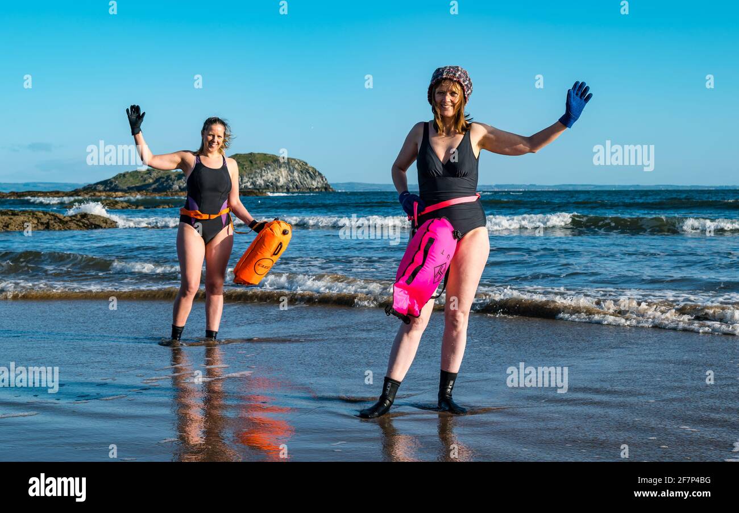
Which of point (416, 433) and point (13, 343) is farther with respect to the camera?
point (13, 343)

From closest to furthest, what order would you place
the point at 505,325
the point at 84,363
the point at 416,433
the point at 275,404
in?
1. the point at 416,433
2. the point at 275,404
3. the point at 84,363
4. the point at 505,325

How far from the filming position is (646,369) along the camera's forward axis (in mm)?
5406

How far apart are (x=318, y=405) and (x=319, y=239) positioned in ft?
47.7

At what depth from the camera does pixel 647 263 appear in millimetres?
11891

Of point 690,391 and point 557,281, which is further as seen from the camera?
point 557,281

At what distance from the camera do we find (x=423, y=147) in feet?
13.6

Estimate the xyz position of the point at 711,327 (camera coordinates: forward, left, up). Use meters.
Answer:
(6.91, -3.37, -0.70)

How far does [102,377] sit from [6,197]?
63.3 m

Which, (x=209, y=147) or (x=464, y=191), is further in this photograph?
(x=209, y=147)

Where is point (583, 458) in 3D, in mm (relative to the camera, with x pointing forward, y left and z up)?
(3387, -1033, -975)

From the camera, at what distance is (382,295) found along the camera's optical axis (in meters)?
9.29

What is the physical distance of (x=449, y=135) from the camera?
4.15 m

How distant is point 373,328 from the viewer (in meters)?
7.54

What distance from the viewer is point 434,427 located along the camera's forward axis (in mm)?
3924

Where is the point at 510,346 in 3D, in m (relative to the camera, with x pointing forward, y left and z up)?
(6.50, -1.31, -0.83)

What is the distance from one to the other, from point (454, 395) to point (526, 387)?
0.58 metres

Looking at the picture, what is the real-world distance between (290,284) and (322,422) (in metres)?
6.54

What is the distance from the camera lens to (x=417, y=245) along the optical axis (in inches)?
155

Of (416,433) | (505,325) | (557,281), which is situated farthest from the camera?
(557,281)

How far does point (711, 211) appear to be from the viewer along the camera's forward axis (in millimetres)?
30453

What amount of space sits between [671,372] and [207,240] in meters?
4.08

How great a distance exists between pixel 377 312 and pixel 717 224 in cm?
1625
